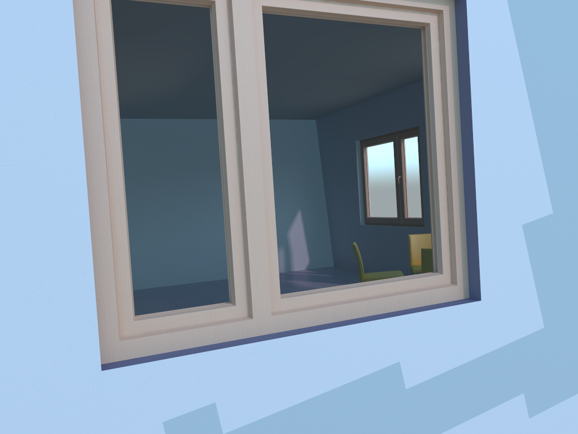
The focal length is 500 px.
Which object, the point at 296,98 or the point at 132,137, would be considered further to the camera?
the point at 132,137

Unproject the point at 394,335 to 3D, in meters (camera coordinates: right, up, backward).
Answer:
(0.40, -0.45, -1.89)

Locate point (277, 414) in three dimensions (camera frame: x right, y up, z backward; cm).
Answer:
(-4, -67, -170)

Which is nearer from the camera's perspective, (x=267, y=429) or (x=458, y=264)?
(x=267, y=429)

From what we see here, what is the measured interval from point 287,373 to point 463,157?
114 centimetres

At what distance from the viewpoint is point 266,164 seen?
1.77 metres

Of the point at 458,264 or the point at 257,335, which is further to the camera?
the point at 458,264

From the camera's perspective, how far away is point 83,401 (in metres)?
1.45

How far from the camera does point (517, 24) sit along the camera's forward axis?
2.14 meters

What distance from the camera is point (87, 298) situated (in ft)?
4.77

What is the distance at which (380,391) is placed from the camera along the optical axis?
73.5 inches

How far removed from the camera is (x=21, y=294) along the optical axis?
1385 mm

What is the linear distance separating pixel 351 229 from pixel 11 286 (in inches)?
262

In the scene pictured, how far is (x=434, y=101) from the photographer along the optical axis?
2073 mm

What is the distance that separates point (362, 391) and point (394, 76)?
15.1ft

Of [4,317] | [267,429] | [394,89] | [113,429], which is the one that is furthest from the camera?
[394,89]

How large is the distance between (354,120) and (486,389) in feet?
19.1

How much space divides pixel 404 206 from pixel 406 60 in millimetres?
2149

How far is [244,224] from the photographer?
1731 mm

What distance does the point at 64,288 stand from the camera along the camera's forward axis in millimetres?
1428

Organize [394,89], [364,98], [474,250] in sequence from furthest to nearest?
[364,98], [394,89], [474,250]

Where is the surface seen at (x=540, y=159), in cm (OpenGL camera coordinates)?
(110, 25, -220)

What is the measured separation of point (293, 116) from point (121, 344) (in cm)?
686
